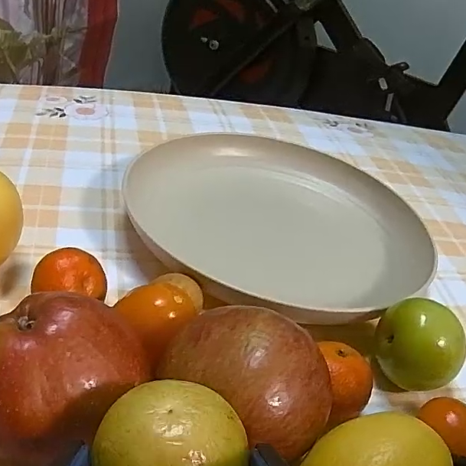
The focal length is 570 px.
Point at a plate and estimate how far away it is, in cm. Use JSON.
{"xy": [282, 227], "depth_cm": 35.9}
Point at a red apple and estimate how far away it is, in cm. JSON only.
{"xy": [48, 369], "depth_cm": 17.8}
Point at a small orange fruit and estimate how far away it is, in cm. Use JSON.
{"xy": [350, 373], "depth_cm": 23.2}
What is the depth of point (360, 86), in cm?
121.7
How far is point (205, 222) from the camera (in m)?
0.347
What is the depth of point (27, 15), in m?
0.838
